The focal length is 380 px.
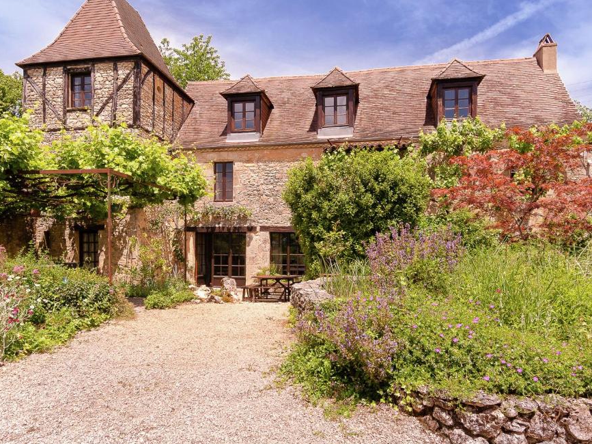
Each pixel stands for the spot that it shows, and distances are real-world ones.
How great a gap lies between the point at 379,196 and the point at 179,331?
14.8ft

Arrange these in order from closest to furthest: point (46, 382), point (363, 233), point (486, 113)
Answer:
1. point (46, 382)
2. point (363, 233)
3. point (486, 113)

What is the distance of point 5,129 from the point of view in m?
6.60

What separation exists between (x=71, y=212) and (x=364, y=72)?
10721mm

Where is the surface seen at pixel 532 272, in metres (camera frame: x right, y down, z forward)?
(3.08, 0.65, 5.15)

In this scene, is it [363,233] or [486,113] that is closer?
[363,233]

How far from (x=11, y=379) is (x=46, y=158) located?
520 centimetres

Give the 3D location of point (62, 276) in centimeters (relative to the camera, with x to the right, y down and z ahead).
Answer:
(-414, 97, 667)

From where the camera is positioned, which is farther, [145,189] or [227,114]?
[227,114]

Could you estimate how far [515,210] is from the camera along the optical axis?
26.2ft

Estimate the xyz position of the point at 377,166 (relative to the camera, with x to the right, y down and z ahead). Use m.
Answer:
(1.63, -1.13, 7.75)

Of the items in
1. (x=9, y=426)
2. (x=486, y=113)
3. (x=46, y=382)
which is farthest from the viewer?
(x=486, y=113)

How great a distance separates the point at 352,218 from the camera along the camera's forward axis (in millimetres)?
7764

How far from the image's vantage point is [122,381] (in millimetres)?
4230

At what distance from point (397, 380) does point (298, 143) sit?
28.6 ft

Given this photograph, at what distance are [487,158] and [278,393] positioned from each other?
7.02 m

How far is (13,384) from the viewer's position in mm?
4045

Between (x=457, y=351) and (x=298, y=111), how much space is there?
1050 cm

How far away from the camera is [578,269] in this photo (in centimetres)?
561

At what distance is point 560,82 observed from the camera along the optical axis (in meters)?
12.1

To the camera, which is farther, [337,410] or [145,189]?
[145,189]

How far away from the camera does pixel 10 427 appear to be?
3251 mm

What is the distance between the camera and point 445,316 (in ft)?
12.9
